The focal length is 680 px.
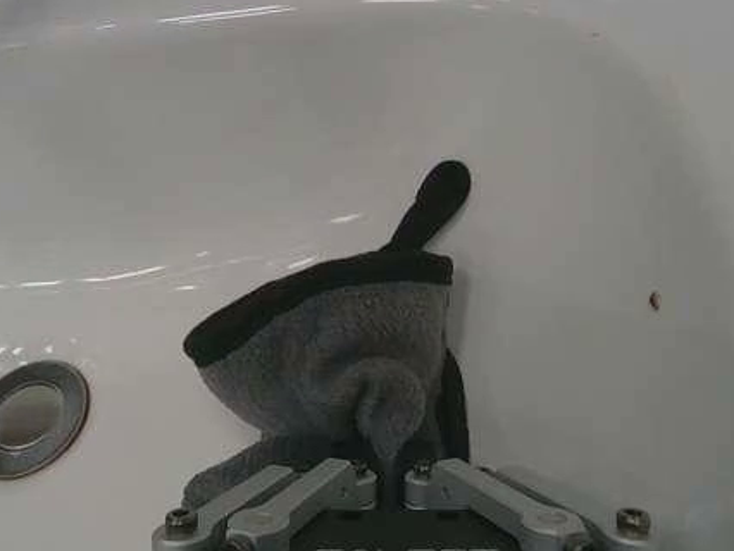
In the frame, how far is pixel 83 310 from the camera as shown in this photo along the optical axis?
12.84 inches

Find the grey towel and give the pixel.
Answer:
(333,372)

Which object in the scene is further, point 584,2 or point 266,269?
point 266,269

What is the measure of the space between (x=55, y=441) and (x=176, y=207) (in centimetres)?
12.0

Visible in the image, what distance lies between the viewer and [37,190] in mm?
304

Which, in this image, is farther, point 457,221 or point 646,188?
point 457,221

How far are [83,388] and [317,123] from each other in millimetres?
166

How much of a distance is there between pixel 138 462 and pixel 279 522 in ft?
0.596

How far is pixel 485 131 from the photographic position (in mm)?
232

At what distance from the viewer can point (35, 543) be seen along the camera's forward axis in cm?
27.2

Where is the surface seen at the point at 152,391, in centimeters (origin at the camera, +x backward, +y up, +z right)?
(-30.0, -5.3, -9.7)

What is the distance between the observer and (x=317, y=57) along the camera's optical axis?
0.821 ft

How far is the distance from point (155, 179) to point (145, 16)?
2.75 inches

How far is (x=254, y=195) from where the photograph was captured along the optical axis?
0.293 meters

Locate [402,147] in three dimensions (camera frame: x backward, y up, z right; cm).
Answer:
(-25.8, 4.9, 1.3)

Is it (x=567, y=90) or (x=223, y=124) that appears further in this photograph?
(x=223, y=124)

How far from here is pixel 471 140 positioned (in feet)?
0.779

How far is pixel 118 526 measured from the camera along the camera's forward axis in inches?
10.59
